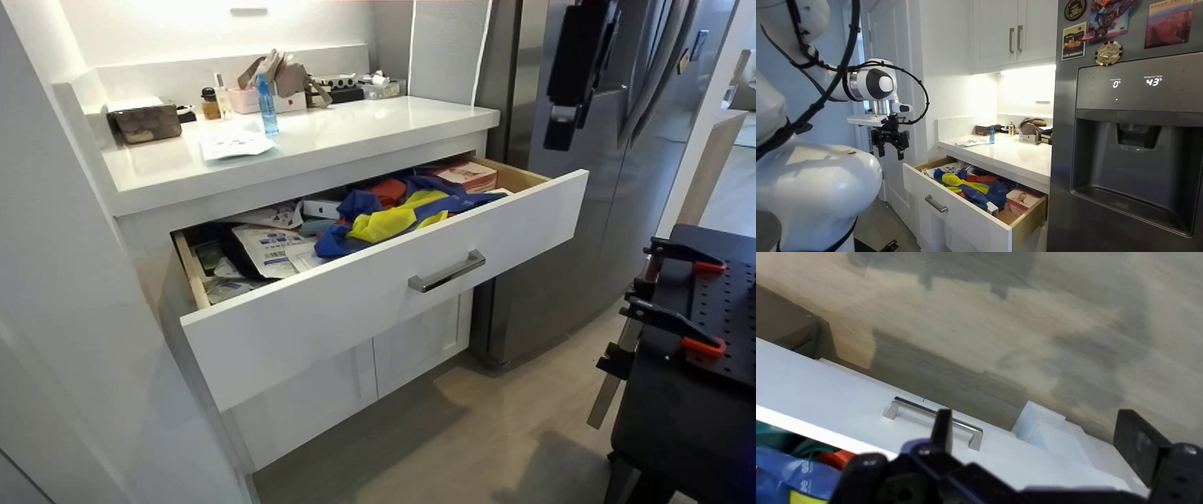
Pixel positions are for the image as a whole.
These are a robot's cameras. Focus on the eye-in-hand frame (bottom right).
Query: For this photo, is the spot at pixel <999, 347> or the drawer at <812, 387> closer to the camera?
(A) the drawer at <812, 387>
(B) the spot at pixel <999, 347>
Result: A
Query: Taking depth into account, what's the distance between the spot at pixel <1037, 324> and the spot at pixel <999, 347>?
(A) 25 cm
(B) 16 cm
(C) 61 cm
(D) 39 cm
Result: B
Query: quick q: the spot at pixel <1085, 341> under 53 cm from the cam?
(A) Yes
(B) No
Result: B
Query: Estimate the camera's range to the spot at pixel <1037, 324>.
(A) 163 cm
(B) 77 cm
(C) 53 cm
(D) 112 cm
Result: D
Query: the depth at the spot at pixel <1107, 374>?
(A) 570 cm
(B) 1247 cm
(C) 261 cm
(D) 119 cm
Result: D
